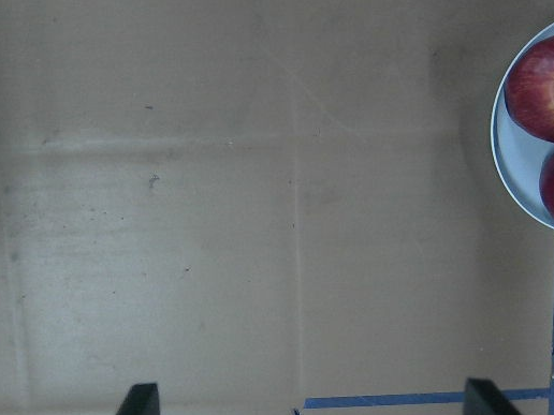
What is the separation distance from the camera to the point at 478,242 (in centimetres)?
43.0

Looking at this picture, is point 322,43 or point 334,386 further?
point 334,386

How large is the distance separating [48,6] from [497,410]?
423 mm

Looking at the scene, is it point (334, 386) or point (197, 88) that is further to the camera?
point (334, 386)

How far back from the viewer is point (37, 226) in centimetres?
42.2

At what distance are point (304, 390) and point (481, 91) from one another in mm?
301

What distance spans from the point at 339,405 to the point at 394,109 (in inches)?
10.49

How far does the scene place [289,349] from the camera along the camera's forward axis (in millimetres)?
440

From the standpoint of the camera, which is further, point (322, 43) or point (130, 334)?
point (130, 334)

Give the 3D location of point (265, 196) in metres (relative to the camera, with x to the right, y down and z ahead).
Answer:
(-0.010, -0.009, 0.422)

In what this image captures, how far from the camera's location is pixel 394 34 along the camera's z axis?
0.407m

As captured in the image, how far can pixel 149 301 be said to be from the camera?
17.03 inches

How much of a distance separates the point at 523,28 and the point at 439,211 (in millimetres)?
165

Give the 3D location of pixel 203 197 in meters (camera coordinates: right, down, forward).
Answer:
(-0.062, -0.008, 0.422)

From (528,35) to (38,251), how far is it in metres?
0.450

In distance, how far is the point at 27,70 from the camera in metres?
0.406

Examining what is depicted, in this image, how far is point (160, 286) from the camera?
43.1 centimetres

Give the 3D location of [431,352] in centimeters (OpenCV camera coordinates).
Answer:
(13.7, 12.9, 44.2)

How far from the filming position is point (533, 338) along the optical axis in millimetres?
442

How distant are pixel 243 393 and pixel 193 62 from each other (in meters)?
0.291

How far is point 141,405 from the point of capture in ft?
0.422
